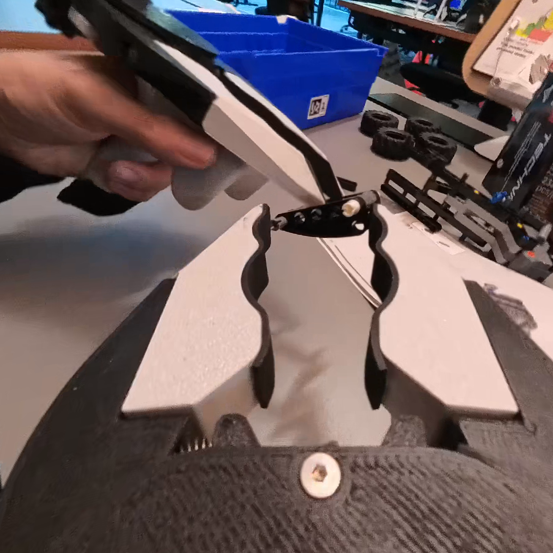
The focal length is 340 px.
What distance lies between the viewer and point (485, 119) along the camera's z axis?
78.4cm

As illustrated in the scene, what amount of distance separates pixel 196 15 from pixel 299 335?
0.493 meters

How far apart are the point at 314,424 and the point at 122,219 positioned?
0.210 m

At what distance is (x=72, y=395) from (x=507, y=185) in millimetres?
426

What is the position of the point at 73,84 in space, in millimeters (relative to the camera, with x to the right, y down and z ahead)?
(-91, -89, 160)

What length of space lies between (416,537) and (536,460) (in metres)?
0.025

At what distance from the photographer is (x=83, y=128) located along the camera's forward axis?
173 mm

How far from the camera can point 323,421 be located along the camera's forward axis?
183mm

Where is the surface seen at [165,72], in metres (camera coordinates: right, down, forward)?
(-0.044, -0.084, 0.137)

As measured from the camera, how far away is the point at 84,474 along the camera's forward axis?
6.1cm

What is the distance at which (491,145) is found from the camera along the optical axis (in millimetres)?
495

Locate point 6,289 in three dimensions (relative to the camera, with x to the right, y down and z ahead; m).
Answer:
(-0.156, 0.005, 0.227)

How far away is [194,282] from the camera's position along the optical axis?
0.313 feet

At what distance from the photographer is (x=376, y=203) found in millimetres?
130

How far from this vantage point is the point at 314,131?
46.1 centimetres

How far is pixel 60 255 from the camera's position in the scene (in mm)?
249
